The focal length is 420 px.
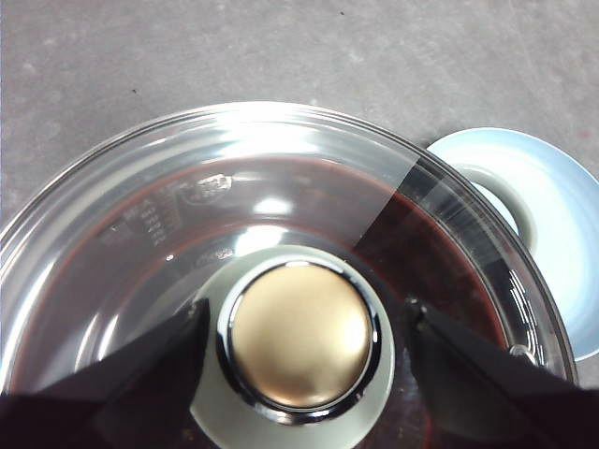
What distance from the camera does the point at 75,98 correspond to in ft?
1.160

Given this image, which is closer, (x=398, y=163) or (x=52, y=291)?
(x=52, y=291)

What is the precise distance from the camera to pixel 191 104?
0.368 m

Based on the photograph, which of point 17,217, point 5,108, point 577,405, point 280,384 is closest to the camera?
point 577,405

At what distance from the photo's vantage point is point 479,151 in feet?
1.253

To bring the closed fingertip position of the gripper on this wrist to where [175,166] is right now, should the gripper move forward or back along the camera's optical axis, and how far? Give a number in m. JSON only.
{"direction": "forward", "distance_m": 0.069}

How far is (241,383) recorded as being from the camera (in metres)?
0.108

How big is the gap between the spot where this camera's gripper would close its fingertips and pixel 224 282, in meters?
0.027

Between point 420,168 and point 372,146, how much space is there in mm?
26

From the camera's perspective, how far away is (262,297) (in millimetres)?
116

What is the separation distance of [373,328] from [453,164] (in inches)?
11.58

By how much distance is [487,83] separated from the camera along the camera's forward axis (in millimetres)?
429

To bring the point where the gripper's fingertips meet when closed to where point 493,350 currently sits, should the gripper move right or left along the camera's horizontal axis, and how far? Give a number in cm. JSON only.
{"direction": "right", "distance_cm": 4.2}

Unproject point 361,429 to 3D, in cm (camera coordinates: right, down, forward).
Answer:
(1.7, 6.2, 12.9)

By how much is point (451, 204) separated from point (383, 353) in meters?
0.098

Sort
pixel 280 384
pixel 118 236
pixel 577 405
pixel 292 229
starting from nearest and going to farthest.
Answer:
pixel 577 405 < pixel 280 384 < pixel 118 236 < pixel 292 229

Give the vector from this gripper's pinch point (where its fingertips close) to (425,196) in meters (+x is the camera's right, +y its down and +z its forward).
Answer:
(0.059, -0.041, 0.079)

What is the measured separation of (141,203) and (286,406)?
132mm

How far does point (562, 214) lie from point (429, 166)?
232 millimetres

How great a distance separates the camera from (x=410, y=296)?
235 millimetres

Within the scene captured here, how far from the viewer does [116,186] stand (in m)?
0.190

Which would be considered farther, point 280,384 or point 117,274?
point 117,274

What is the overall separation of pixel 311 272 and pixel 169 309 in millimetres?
147

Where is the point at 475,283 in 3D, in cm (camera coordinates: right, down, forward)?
(8.0, 2.8, 20.1)

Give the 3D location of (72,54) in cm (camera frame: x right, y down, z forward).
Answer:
(-20.4, -14.9, 37.1)

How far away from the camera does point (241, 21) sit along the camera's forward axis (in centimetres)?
41.6

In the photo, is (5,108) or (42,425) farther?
(5,108)
